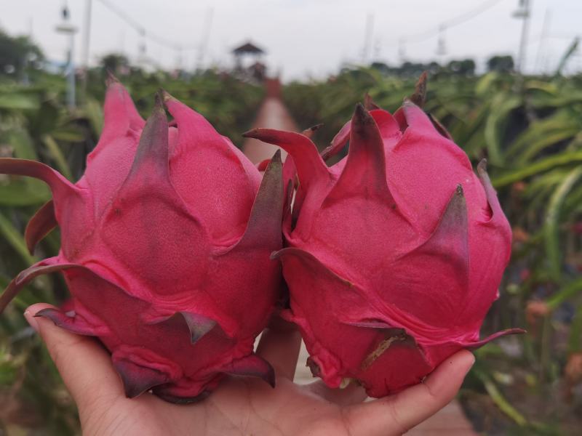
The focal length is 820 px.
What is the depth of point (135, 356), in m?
0.344
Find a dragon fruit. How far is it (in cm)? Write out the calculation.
Location: (389, 248)
Opposite edges: (385, 111), (391, 392)
Span in the image = √((391 - 385)² + (392 - 111)²) = 281 px
Actual span ≈ 11.5 cm
Depth = focal length · actual span / span in the image = 820 · 11.5 / 281 = 33.6 cm
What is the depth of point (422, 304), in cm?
32.8
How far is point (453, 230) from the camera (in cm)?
32.3
